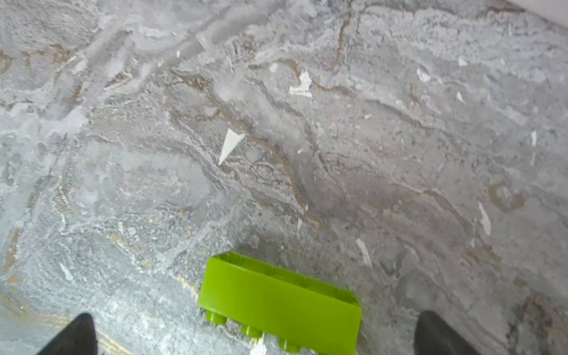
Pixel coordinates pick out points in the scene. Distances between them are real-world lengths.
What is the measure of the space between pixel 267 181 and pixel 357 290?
0.064 m

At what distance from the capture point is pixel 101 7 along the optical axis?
0.208m

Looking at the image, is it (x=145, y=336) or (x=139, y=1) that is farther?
(x=139, y=1)

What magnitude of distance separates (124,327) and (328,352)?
10.7 cm

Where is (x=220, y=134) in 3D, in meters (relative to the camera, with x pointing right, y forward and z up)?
(-0.035, 0.189, 0.022)

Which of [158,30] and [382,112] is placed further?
[158,30]

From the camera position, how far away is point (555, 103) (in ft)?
0.563

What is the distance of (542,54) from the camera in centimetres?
17.4

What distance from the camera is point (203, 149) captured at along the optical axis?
0.190m

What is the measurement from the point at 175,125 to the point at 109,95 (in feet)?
0.157

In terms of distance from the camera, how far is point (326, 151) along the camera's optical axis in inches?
7.16

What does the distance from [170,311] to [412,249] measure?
0.121 metres

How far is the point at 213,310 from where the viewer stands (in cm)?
14.9

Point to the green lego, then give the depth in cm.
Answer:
(280, 307), 14.6 cm

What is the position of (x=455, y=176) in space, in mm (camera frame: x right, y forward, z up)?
(79, 174, 2)

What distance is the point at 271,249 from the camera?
0.180 metres

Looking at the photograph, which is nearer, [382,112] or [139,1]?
[382,112]

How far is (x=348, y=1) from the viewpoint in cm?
18.8
